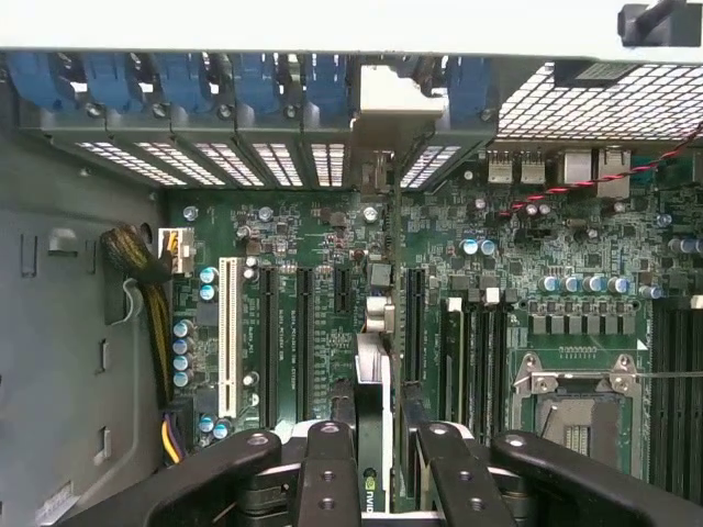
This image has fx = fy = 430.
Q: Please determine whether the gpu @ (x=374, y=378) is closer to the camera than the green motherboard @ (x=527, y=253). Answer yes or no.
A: Yes
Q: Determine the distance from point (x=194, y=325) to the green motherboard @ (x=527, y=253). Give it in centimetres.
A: ~19.2 centimetres
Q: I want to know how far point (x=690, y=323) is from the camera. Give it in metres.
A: Roughly 0.243 metres from the viewpoint.
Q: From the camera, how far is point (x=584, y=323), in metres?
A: Around 0.242 metres.
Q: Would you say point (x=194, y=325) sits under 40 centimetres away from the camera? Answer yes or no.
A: Yes
